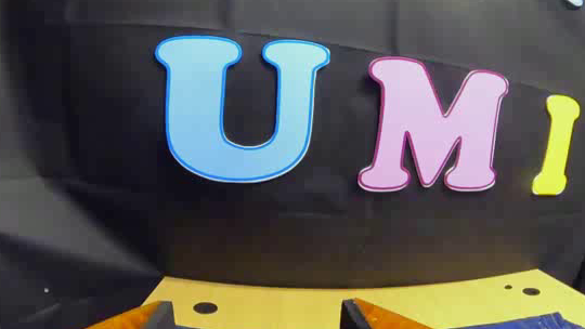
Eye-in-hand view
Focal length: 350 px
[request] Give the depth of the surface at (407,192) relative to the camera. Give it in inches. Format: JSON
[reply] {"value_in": 27.0}
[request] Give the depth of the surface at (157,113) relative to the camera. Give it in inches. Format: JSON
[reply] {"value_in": 23.7}
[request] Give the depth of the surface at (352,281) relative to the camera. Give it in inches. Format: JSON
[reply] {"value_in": 30.3}
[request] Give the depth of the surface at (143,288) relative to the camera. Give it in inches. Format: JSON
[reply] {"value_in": 29.9}
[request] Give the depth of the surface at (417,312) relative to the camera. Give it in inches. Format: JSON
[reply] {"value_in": 27.1}
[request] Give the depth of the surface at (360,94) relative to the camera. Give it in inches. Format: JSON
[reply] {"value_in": 23.7}
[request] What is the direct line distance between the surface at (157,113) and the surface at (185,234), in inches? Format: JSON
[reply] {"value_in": 12.0}
